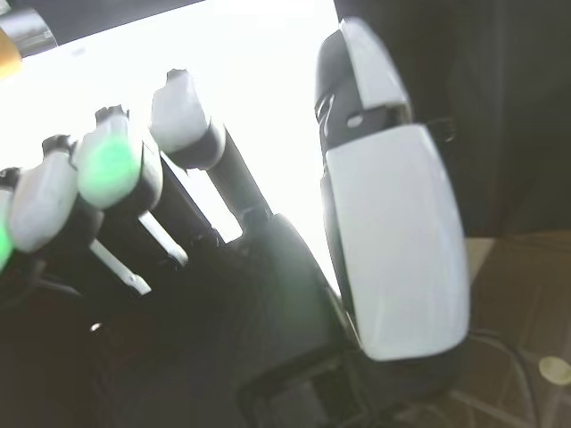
What distance separates point (x=500, y=264) from the camera? Answer in cm.
Answer: I'd say 201 cm.
